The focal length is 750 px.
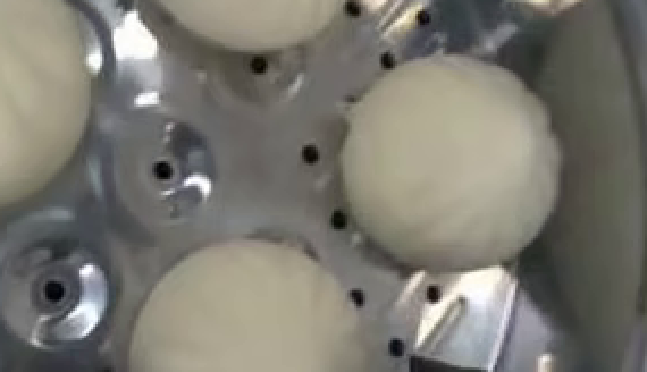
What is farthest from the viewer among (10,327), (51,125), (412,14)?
(412,14)

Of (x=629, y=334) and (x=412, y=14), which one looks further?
(x=412, y=14)

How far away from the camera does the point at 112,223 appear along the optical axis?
22.8 centimetres

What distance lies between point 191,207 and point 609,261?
5.19 inches

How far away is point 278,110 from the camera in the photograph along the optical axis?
0.845 feet

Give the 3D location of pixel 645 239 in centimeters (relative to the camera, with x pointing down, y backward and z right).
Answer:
(1.6, -23.5, 9.5)

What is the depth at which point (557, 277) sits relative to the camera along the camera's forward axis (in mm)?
260

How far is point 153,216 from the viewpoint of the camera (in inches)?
9.22

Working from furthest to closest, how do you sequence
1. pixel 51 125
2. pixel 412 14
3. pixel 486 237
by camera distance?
pixel 412 14 > pixel 486 237 > pixel 51 125

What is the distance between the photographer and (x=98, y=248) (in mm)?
225

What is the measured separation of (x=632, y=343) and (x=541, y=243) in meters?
0.05

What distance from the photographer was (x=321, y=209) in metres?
0.26

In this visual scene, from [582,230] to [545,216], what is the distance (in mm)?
15

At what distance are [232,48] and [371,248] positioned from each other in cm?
8.4

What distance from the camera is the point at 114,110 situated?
23.4 cm

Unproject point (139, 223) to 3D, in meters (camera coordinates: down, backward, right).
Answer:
(0.012, -0.232, -0.059)

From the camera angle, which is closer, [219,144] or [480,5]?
[219,144]

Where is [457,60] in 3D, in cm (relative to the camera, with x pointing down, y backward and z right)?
(-4.2, -25.7, 4.3)

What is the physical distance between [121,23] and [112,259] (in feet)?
0.25

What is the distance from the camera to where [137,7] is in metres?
0.24

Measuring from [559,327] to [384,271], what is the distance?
5.9 cm

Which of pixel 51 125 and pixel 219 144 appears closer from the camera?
pixel 51 125

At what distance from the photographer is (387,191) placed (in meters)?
0.24
